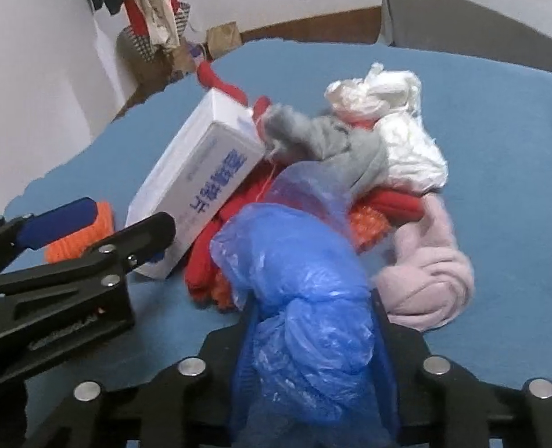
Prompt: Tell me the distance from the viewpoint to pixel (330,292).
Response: 0.101 m

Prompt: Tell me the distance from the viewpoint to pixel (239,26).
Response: 2.170 m

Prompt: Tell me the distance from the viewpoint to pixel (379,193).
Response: 0.186 m

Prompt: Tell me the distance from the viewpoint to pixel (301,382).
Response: 0.093 m

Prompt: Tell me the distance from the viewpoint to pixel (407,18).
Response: 1.447 m

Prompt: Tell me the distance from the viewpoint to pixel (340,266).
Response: 0.106 m

